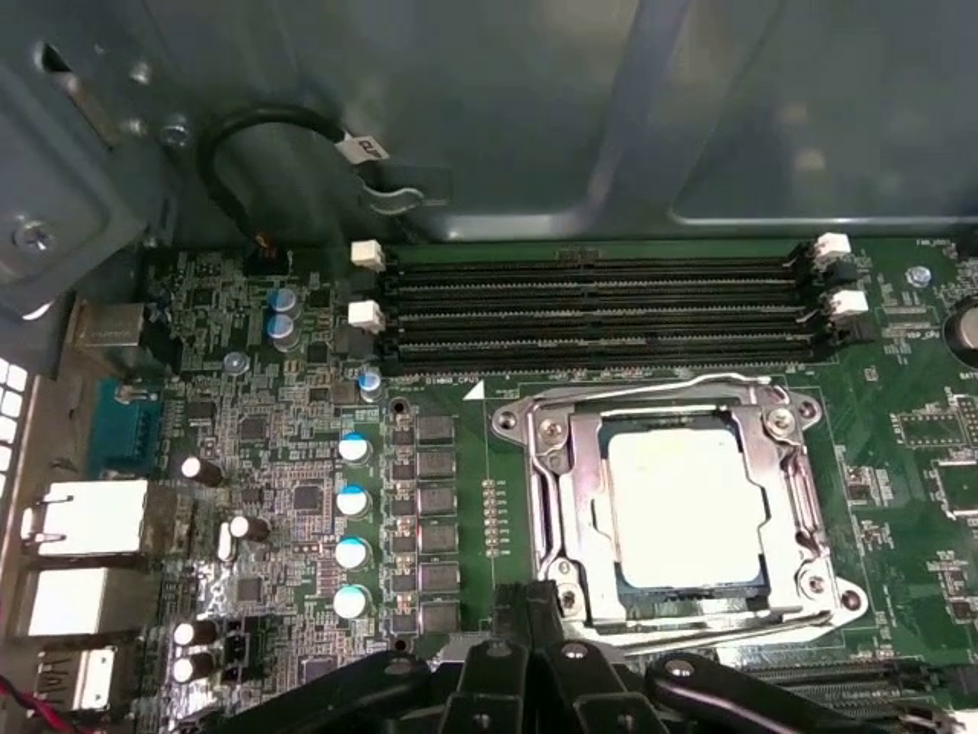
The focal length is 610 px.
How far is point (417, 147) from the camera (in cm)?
16.8
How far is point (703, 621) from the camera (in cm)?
16.5
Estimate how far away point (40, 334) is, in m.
0.15
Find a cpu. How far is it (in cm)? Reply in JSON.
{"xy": [683, 502], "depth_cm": 17.1}
